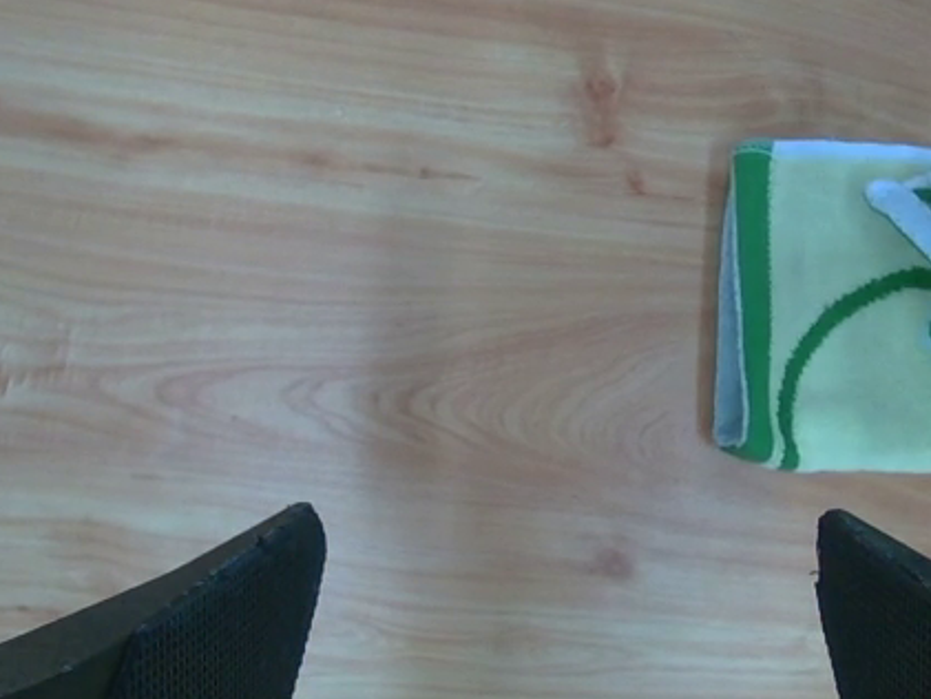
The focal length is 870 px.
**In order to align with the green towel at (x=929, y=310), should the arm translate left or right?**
Right.

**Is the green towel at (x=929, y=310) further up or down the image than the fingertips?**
Up.

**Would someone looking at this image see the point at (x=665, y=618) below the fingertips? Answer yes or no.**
Yes.

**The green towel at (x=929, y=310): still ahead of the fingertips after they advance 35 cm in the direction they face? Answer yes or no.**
No.

